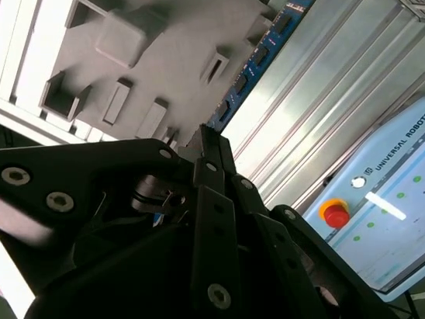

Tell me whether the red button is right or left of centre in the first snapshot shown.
Right.
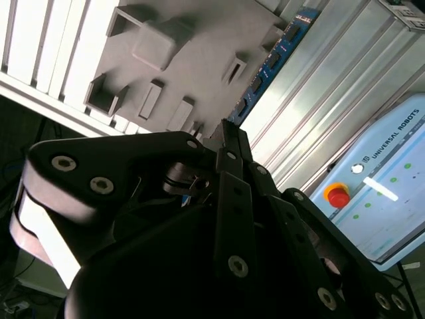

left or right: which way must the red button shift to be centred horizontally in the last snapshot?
Left.
